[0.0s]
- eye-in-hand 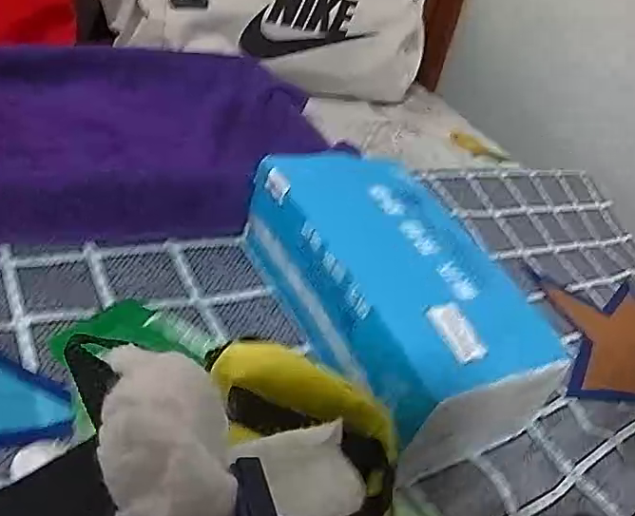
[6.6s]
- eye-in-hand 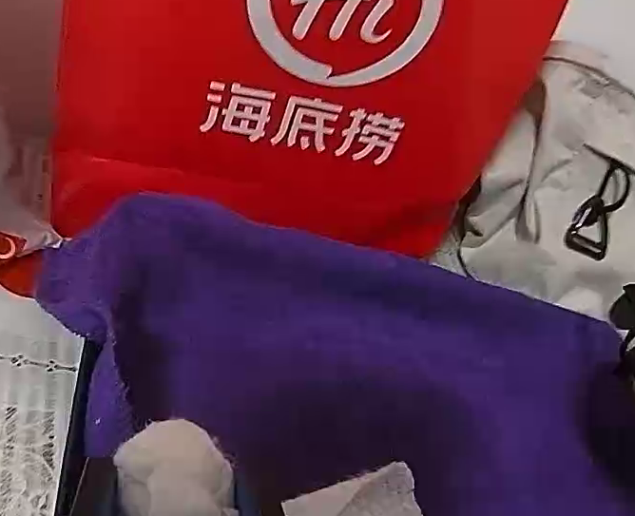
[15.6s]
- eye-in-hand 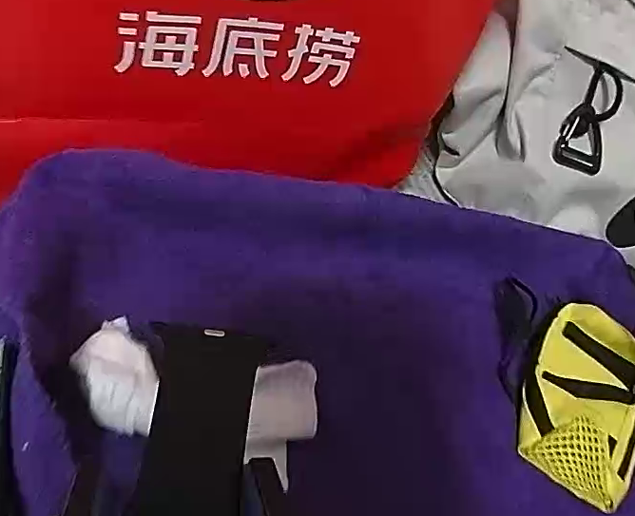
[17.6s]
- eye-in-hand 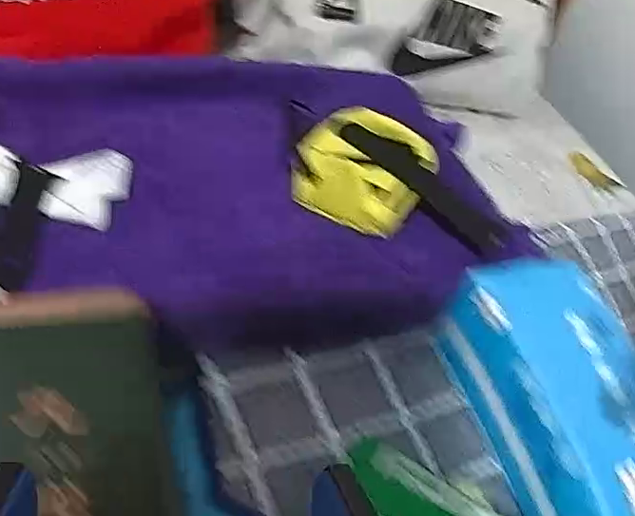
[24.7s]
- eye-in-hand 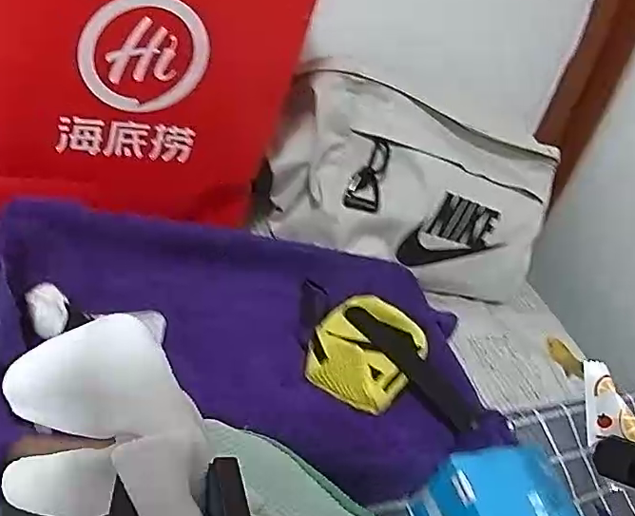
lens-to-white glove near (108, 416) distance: 11.1 centimeters.
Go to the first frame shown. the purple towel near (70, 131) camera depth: 35.5 centimeters.
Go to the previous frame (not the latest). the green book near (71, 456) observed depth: 15.6 centimeters.
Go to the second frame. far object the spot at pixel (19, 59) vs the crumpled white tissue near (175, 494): The spot at pixel (19, 59).
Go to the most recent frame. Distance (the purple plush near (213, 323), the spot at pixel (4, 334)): 15.2 centimeters.
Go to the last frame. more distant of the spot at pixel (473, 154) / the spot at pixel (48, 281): The spot at pixel (473, 154).
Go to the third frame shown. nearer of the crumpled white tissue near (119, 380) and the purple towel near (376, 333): The crumpled white tissue.
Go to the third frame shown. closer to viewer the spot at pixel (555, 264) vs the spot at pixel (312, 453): The spot at pixel (312, 453).
